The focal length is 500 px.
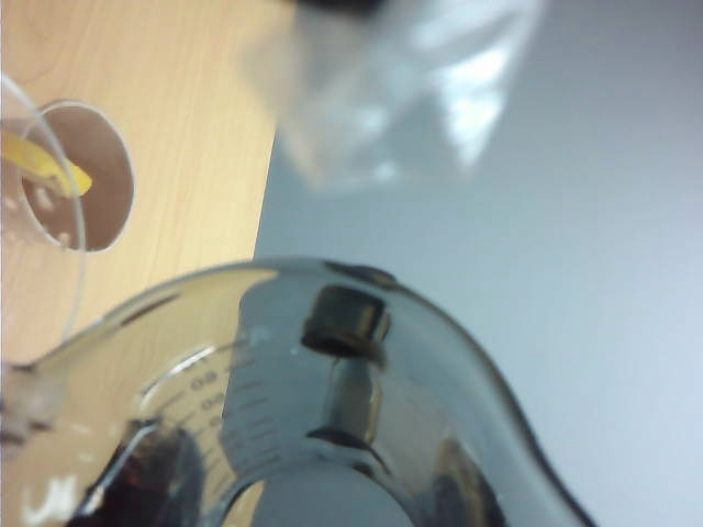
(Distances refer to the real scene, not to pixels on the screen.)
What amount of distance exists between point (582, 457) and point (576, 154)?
0.440m

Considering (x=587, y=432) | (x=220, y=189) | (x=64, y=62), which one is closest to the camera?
(x=64, y=62)

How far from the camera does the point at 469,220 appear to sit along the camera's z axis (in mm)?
749

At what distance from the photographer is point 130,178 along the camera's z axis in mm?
278

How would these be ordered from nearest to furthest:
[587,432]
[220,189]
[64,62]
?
[64,62] → [220,189] → [587,432]

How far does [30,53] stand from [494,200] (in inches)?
23.74

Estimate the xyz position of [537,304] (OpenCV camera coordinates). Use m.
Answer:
(0.260, 0.062, 0.725)

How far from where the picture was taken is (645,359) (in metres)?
0.710

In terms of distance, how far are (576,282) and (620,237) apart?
0.313 ft

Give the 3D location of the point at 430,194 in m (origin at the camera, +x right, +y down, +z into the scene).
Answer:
(0.110, -0.102, 0.759)

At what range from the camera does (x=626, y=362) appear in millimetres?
710

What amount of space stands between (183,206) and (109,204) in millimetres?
227

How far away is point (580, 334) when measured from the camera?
0.717m

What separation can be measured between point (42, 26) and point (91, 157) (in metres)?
0.124

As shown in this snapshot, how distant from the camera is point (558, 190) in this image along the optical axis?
753 mm

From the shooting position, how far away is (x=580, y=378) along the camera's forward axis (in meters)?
0.708

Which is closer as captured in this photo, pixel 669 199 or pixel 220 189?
pixel 220 189

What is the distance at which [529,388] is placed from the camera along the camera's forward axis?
709 mm

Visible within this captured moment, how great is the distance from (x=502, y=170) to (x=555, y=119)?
0.119 m

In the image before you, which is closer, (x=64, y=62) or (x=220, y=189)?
(x=64, y=62)

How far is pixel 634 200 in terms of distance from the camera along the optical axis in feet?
2.455

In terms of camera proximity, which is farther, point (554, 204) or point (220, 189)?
point (554, 204)

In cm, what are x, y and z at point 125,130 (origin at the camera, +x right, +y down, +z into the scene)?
(-19.0, -10.8, 41.2)
